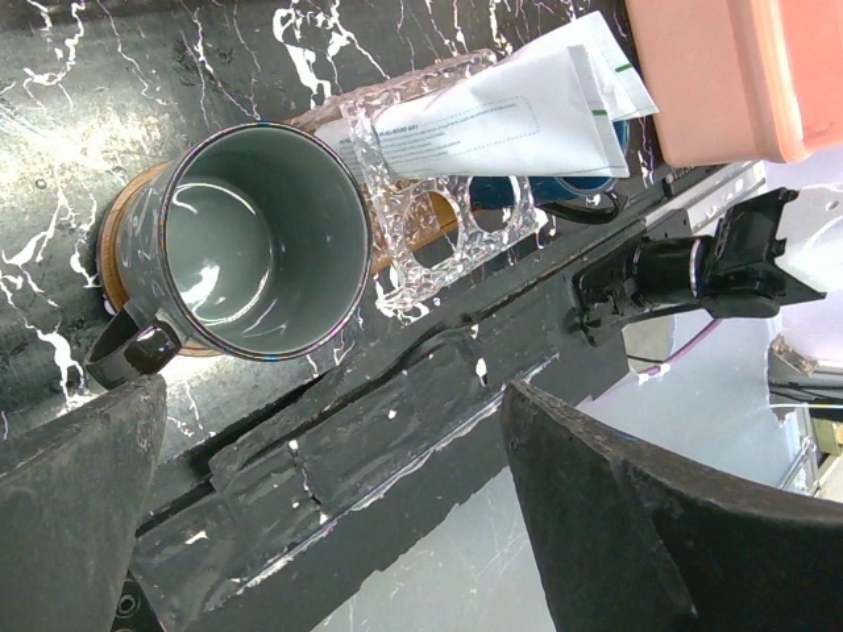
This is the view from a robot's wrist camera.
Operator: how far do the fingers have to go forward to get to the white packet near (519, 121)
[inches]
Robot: Close to 4.0 inches.
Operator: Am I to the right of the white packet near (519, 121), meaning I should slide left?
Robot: No
